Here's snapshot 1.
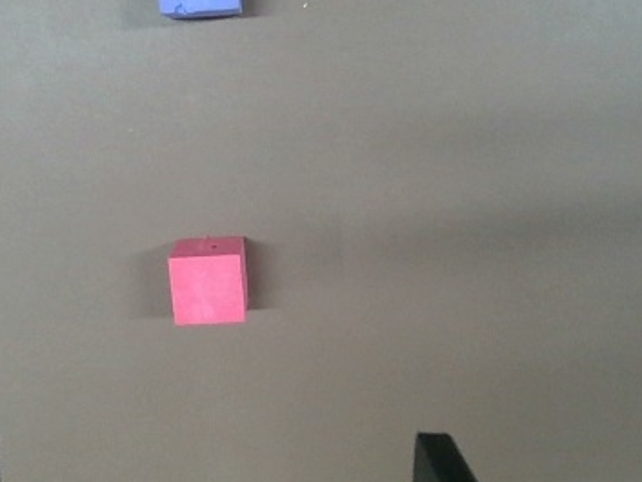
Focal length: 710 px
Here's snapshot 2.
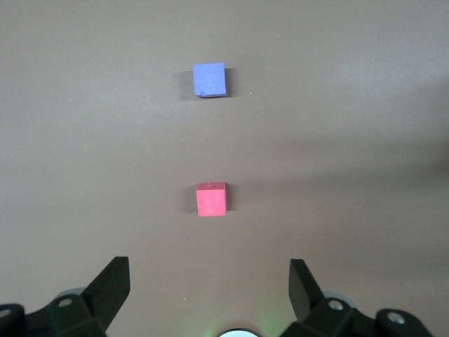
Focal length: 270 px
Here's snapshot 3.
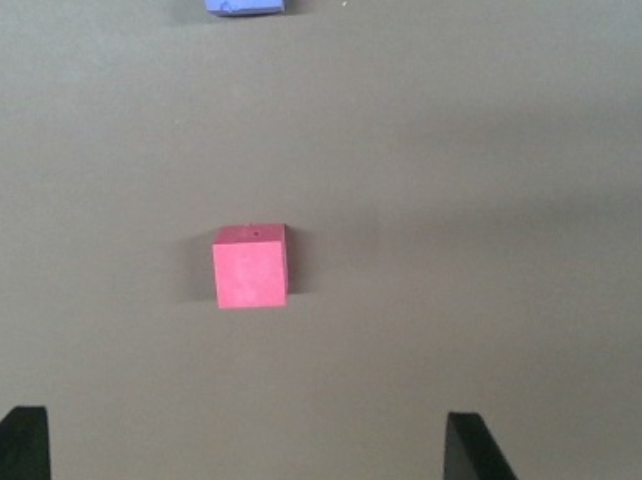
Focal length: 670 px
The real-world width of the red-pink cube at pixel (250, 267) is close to 6 cm.
